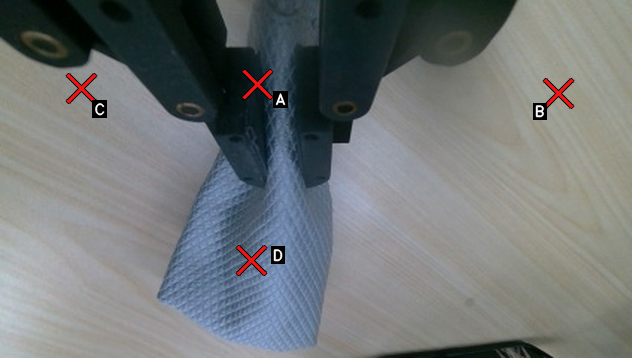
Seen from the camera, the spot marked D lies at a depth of 10.0 centimetres.
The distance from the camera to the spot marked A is 8.2 centimetres.
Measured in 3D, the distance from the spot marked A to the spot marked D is 5.3 centimetres.
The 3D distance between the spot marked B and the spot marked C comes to 20.8 centimetres.
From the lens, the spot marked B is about 14.8 centimetres away.
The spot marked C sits 13.1 centimetres from the camera.
